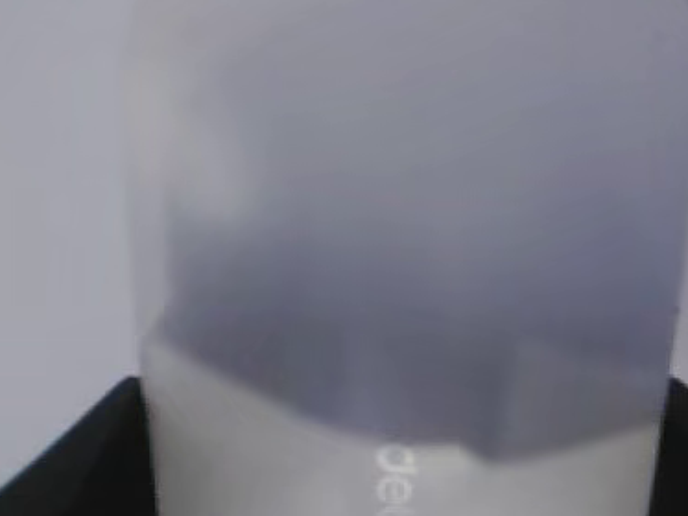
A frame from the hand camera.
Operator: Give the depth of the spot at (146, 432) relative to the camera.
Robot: Seen from the camera, the spot at (146, 432) lies at a depth of 0.108 meters.
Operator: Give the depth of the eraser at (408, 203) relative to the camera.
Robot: Seen from the camera, the eraser at (408, 203) lies at a depth of 0.098 meters.
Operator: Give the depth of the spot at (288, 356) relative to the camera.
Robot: Seen from the camera, the spot at (288, 356) lies at a depth of 0.104 meters.
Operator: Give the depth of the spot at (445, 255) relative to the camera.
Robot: Seen from the camera, the spot at (445, 255) lies at a depth of 0.099 meters.
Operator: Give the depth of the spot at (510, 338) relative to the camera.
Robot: Seen from the camera, the spot at (510, 338) lies at a depth of 0.102 meters.
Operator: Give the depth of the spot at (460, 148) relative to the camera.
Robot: Seen from the camera, the spot at (460, 148) lies at a depth of 0.096 meters.
